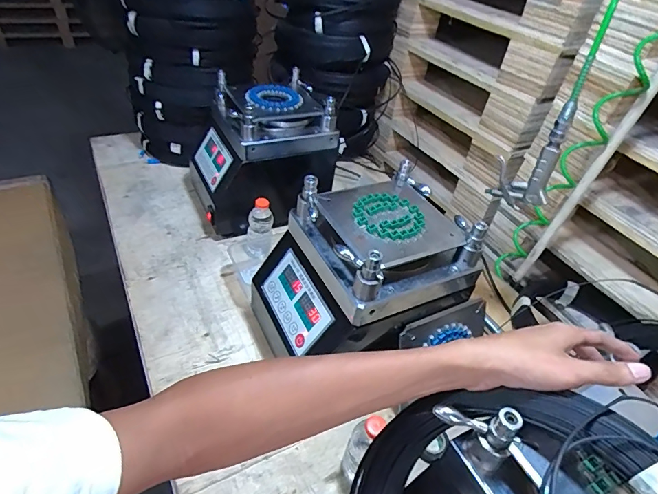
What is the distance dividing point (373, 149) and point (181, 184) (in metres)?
0.632

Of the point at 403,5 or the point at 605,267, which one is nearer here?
the point at 605,267

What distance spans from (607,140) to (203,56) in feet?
2.854

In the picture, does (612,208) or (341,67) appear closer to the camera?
(612,208)

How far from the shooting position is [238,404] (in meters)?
0.320

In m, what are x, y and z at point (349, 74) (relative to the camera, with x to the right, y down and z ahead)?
(0.054, -0.457, 1.081)

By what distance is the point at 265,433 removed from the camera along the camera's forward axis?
32.5 cm

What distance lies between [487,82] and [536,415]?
33.96 inches

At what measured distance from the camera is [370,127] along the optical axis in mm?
1245

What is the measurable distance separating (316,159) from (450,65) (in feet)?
1.509

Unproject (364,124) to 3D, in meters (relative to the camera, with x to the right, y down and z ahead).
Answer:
(0.106, -0.363, 1.211)

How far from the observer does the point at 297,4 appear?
107.3cm

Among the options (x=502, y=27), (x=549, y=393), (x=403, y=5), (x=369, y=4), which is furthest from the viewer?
(x=403, y=5)

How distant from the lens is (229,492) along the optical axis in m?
0.543

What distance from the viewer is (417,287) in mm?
548

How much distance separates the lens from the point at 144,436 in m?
0.296

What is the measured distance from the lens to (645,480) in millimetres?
289

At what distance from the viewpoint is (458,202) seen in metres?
1.180

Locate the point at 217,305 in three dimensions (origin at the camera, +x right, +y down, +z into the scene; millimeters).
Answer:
(-215, 112, 784)

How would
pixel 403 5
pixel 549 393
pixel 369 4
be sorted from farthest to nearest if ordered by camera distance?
pixel 403 5
pixel 369 4
pixel 549 393

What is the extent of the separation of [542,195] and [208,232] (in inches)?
27.09

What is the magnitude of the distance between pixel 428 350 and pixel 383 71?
1.028 meters

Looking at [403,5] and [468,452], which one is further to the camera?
[403,5]
